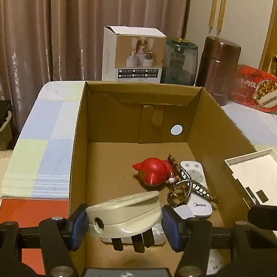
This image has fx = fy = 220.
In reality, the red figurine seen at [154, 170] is 5.6 cm wide.
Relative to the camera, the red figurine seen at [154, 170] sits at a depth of 32.9 cm.
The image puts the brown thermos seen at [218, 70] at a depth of 54.5 cm.
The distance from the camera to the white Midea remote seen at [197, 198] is 32.2 cm.
